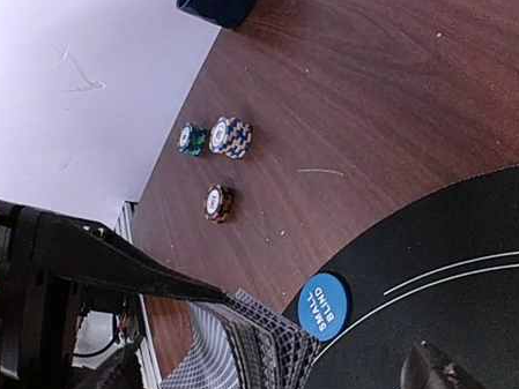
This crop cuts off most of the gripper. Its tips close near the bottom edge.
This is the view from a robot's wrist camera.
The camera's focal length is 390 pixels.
> In which direction and by how much should the end effector translate sideways to align with the blue button?
The arm's lateral step to align the jaws with the blue button is 0.036 m to the right.
> how far ahead along the gripper direction is the blue button
The axial distance from the jaws to the blue button is 0.133 m.
